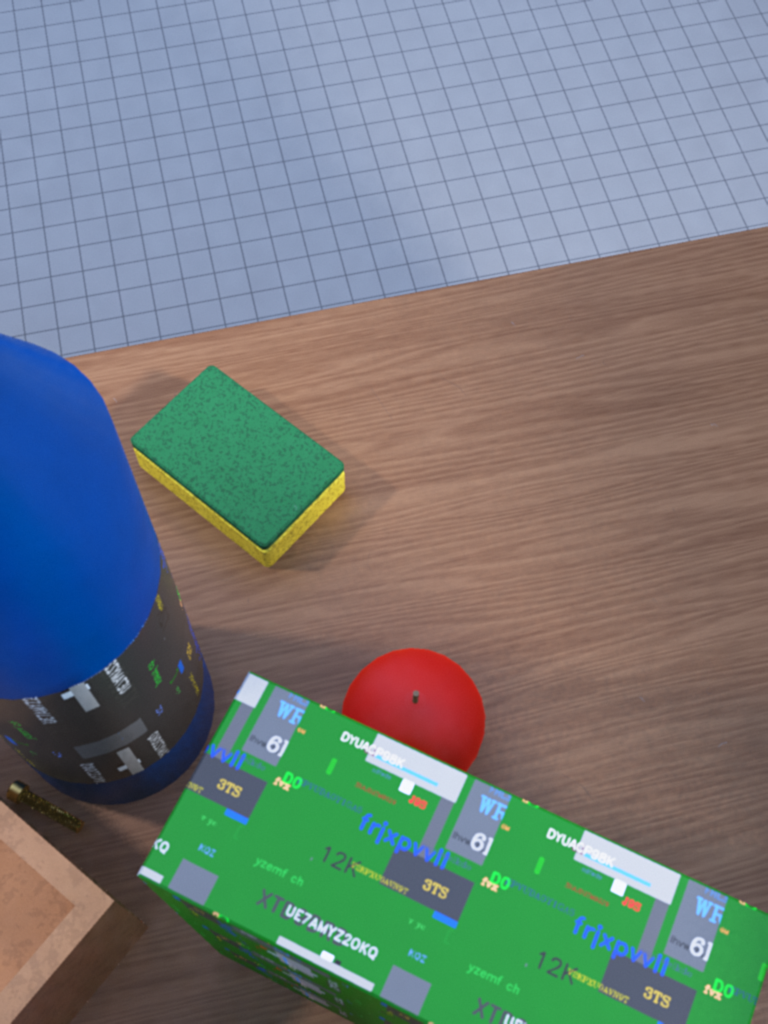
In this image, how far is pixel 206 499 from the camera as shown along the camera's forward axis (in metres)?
0.560

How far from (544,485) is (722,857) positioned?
19.4cm

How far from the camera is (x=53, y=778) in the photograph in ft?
1.610

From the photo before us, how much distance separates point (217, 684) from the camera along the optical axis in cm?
54.8

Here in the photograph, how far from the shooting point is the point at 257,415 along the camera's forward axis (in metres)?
0.580

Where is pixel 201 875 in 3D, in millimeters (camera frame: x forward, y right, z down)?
(320, -49, 98)

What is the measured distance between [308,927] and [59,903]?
228 millimetres

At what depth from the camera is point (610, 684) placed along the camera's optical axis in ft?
1.802

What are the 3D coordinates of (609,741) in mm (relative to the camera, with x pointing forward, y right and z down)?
(537, 102, 104)

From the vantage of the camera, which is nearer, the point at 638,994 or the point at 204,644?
the point at 638,994

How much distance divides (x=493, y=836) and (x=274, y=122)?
138.6cm

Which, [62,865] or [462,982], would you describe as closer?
[462,982]

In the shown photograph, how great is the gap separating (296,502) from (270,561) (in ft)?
0.105

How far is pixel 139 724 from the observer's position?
44.7 centimetres

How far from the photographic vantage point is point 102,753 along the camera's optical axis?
1.483 feet

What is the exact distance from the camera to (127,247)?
146.8 cm

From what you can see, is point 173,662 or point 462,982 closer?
point 462,982
